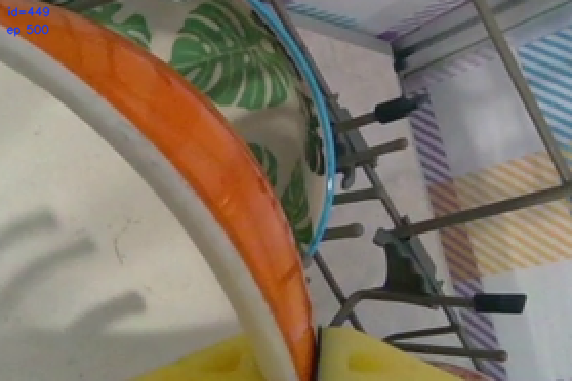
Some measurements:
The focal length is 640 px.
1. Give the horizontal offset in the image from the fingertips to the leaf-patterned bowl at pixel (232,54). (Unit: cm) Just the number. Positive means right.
-1.9
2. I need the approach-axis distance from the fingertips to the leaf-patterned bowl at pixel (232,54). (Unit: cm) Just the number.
13.8
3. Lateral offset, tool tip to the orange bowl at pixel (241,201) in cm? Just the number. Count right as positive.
-0.6
